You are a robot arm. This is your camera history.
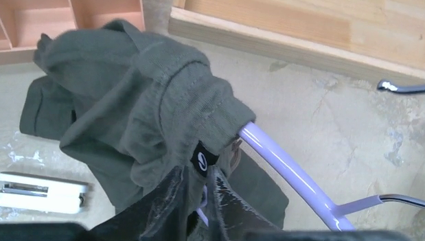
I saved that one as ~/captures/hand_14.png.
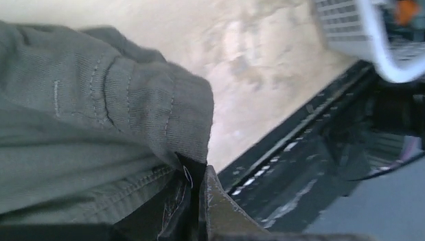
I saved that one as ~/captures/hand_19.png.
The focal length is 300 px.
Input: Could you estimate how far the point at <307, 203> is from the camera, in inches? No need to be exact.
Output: Roughly 15 inches from the viewpoint.
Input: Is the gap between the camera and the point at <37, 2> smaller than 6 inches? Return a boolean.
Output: false
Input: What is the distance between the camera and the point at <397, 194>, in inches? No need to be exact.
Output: Approximately 18 inches.
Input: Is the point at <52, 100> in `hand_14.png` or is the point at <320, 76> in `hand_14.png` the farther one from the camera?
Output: The point at <320, 76> in `hand_14.png`.
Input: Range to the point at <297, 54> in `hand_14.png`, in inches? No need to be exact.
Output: It's 17 inches away.
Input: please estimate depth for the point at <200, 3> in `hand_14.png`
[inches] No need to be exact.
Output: It's about 18 inches away.
